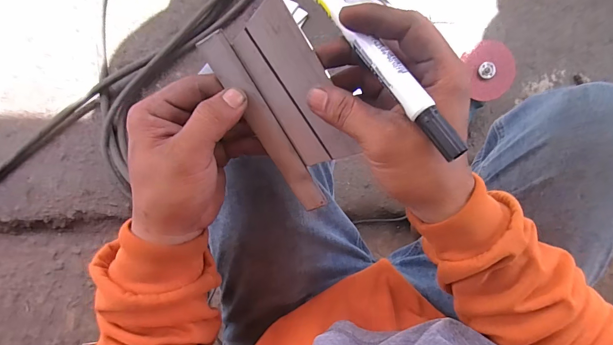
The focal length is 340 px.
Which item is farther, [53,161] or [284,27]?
[53,161]

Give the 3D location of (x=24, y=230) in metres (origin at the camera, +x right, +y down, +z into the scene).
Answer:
(-0.596, 0.123, 0.755)

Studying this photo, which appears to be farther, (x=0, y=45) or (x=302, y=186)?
(x=0, y=45)

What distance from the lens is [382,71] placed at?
195 mm

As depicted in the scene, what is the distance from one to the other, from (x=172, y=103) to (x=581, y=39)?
0.798m

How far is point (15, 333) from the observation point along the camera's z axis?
0.777 metres

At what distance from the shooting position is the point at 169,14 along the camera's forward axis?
2.304 feet

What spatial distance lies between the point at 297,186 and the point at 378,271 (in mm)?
150

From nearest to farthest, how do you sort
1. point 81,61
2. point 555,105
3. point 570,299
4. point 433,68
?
1. point 433,68
2. point 570,299
3. point 555,105
4. point 81,61

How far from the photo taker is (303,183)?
0.259 metres

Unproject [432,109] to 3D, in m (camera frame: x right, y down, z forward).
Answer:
(0.069, -0.034, 0.184)

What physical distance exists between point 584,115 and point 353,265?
26.2cm

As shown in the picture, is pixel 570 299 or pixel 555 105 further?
pixel 555 105

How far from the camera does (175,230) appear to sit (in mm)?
229

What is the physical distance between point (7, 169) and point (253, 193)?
0.689 meters

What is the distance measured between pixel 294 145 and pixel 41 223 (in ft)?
2.516

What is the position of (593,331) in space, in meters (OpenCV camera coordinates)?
(0.202, 0.112, 0.229)

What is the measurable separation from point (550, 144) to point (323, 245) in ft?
0.762

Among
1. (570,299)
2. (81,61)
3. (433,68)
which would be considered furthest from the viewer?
(81,61)

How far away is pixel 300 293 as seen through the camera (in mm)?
350

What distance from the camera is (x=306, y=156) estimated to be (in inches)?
9.75

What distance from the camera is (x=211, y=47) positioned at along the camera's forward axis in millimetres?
215

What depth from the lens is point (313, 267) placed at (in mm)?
352
